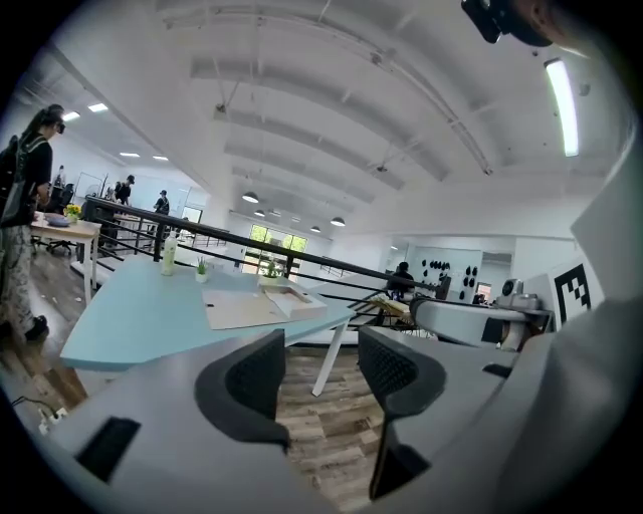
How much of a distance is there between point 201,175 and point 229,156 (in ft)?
5.167

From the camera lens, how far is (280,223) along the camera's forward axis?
7.202 m

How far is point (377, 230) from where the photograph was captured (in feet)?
17.131

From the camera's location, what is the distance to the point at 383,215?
5.121m

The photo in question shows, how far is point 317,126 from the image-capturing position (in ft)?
9.689

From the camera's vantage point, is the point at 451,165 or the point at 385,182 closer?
the point at 451,165

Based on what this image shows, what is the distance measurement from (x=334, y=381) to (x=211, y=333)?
1.287 m

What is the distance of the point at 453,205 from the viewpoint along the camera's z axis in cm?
289.0

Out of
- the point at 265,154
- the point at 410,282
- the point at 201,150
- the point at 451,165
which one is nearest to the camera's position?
the point at 410,282

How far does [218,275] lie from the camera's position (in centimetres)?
86.0

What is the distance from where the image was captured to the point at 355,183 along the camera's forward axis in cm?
509.3

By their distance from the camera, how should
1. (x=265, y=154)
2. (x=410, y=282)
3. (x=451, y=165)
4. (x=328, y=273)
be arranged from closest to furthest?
(x=410, y=282), (x=451, y=165), (x=265, y=154), (x=328, y=273)

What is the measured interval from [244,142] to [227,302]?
5474 millimetres

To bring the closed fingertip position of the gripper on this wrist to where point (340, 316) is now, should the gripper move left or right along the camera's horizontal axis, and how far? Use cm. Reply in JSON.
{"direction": "right", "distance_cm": 9.3}

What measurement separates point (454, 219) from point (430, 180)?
1430mm

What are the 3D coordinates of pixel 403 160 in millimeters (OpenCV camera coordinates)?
(2042, -2432, 3177)

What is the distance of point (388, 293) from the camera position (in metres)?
1.931

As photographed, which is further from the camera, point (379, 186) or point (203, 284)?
point (379, 186)

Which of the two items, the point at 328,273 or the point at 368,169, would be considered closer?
the point at 368,169

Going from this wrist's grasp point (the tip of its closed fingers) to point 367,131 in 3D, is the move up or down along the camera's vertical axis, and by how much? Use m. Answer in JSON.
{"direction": "up", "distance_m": 2.795}

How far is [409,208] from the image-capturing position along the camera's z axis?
415.6 cm

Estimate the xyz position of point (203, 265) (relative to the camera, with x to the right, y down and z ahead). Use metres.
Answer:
(-0.620, 0.047, 0.676)

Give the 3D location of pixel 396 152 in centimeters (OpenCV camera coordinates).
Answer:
(177.4, -250.6, 300.1)

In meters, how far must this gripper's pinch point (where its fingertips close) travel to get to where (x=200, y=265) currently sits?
0.846

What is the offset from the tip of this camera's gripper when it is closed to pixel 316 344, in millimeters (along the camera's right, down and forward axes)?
(-68, 987, 1526)

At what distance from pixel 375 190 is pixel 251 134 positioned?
445.8cm

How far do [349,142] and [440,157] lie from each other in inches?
86.18
